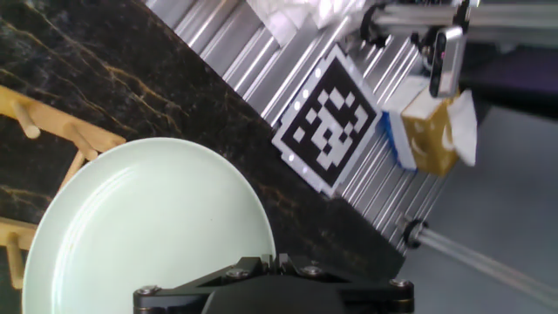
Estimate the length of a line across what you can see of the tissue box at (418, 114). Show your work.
True span ~ 16.8 cm
Opposite edges: (416, 76), (422, 170)
Span in the image = sqrt((422 - 416)**2 + (170 - 76)**2) = 94 px
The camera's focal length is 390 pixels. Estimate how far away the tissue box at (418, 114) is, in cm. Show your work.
Depth = focal length * true span / span in the image = 390 * 16.8 / 94 = 69.7 cm
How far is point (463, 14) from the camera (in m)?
0.416
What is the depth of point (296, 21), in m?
0.520
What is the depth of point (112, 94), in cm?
40.3
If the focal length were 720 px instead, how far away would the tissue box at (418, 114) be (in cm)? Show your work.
Depth = focal length * true span / span in the image = 720 * 16.8 / 94 = 128.7 cm
